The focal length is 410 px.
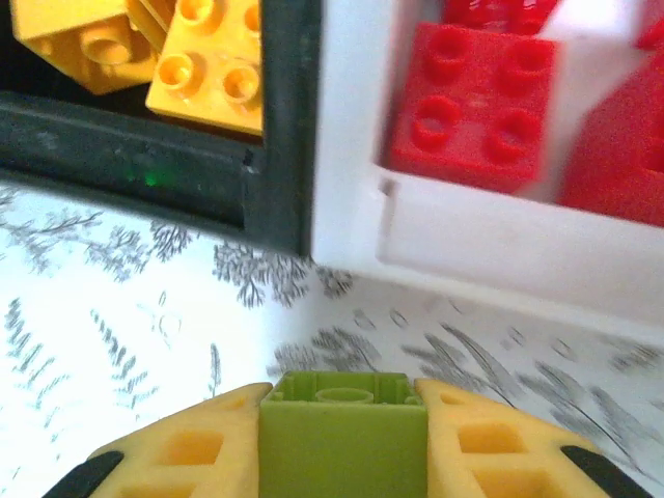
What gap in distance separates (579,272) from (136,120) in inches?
3.98

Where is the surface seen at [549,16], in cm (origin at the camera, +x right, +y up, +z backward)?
(6.2, 6.7, -11.5)

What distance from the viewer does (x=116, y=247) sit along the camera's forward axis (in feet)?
0.441

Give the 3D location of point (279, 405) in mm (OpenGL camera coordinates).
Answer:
(-10, -28, -74)

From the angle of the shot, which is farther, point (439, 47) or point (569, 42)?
point (569, 42)

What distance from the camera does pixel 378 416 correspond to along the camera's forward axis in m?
0.071

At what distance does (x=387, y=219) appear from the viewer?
0.083 meters

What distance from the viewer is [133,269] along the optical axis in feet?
0.436

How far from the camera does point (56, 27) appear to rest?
0.354 ft

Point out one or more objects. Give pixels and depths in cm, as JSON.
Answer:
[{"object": "black bin", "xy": [280, 125], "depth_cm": 7.3}, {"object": "light green lego", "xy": [342, 441], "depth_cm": 6.9}, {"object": "white bin", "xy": [467, 244], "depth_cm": 8.4}]

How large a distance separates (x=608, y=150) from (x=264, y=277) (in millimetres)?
98

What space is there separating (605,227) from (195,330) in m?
0.113

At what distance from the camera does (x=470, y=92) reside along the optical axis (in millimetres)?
86

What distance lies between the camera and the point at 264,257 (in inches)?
5.07

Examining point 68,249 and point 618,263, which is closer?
point 618,263

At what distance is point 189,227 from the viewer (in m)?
0.102

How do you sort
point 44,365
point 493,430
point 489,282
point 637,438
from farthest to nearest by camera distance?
point 44,365 → point 637,438 → point 489,282 → point 493,430

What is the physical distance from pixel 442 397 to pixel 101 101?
143 millimetres
